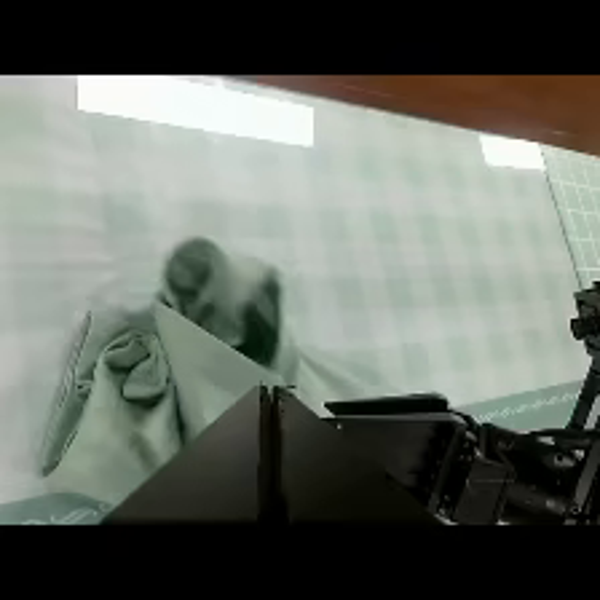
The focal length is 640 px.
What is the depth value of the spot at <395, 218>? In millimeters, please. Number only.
730
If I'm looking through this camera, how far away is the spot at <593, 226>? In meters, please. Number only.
1.008
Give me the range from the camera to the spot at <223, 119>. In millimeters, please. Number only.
620
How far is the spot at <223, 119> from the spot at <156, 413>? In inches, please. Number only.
11.6
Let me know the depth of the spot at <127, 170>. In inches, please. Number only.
21.3
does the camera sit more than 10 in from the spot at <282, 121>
yes
